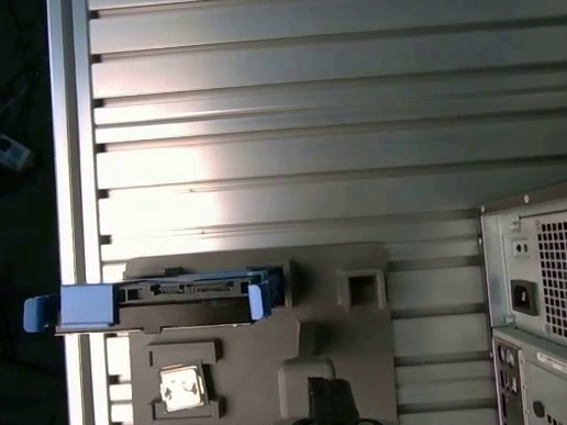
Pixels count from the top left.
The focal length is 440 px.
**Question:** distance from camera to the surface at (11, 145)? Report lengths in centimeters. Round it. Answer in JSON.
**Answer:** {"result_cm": 123}

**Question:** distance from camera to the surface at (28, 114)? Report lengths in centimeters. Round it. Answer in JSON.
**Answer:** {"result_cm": 125}

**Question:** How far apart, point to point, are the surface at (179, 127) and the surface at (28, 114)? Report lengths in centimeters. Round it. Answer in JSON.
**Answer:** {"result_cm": 110}

